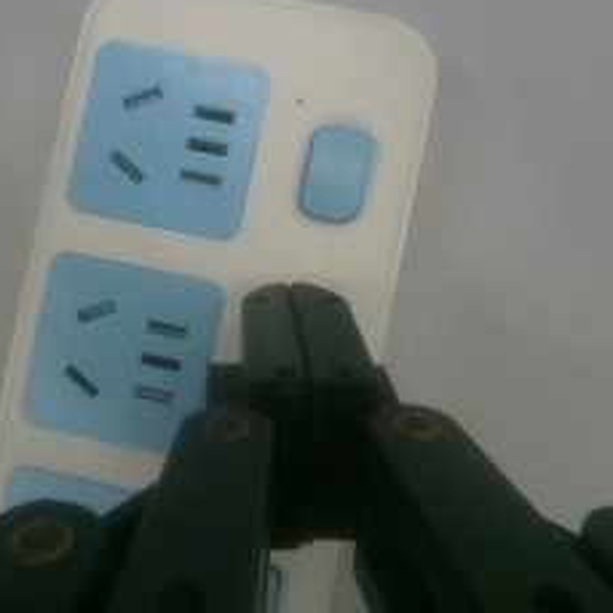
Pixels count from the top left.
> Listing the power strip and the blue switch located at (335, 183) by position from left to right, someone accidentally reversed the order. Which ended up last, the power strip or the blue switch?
the power strip
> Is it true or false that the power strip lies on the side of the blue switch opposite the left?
false
